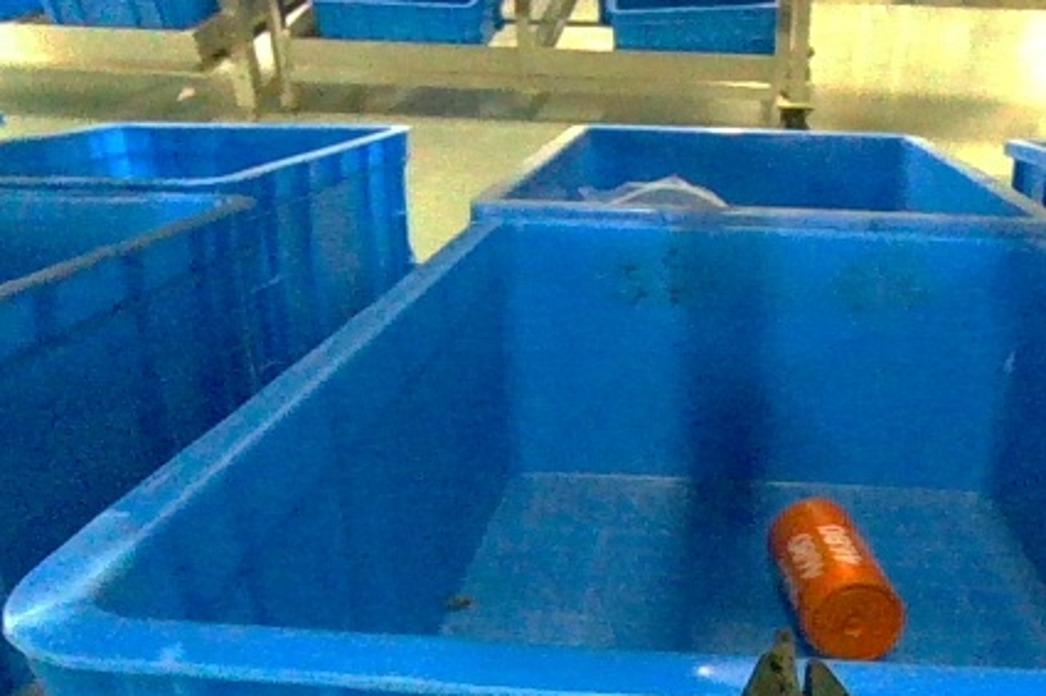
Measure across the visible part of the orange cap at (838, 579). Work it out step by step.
Physical span ≈ 4.5 cm
Edges: (790, 609), (874, 557)
Span in pixels = sqrt((874 - 790)^2 + (609 - 557)^2) = 99 px
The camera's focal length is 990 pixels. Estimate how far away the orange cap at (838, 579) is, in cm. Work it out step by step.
Distance = focal length * physical span / span in pixels = 990 * 4.5 / 99 = 45.0 cm
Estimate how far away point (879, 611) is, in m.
0.435
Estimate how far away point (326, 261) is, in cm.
80.7
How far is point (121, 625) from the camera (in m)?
0.178
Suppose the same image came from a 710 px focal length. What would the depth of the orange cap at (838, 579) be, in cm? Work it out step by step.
Distance = focal length * physical span / span in pixels = 710 * 4.5 / 99 = 32.3 cm
